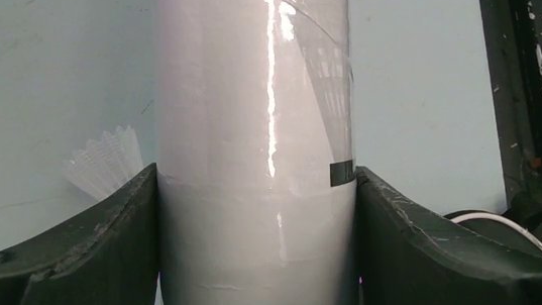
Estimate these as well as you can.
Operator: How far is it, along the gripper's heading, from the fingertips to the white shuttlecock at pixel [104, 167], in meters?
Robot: 0.116 m
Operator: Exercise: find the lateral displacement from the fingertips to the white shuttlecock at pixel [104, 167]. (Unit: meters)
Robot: Left by 0.129 m
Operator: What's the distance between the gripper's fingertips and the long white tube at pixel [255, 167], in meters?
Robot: 0.043 m
